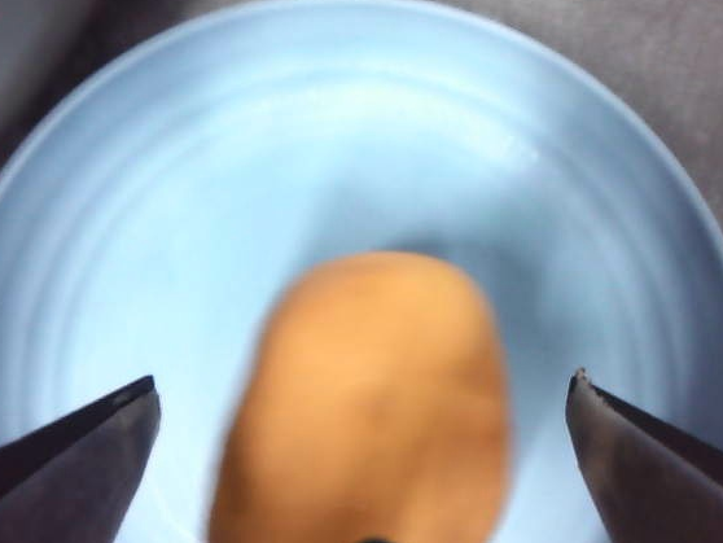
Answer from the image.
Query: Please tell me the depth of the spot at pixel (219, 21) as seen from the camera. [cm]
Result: 15
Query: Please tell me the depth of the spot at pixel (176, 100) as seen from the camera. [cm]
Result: 16
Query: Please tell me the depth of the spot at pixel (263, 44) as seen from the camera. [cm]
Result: 16
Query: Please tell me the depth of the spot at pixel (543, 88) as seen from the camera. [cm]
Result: 15
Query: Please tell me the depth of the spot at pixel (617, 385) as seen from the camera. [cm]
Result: 15
